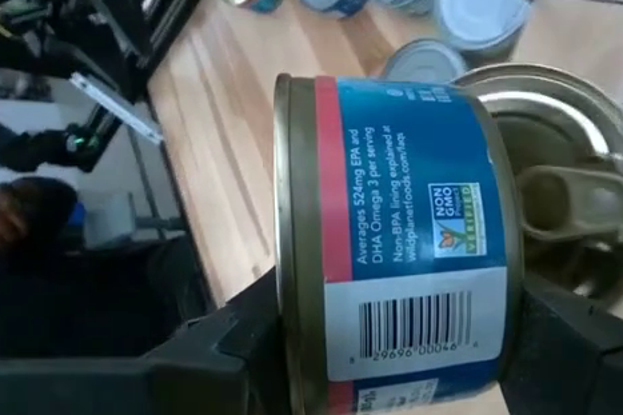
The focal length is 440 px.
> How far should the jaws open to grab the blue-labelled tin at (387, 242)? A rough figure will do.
4 cm
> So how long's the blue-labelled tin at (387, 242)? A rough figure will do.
7 cm
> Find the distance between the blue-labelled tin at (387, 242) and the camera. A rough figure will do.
8 cm
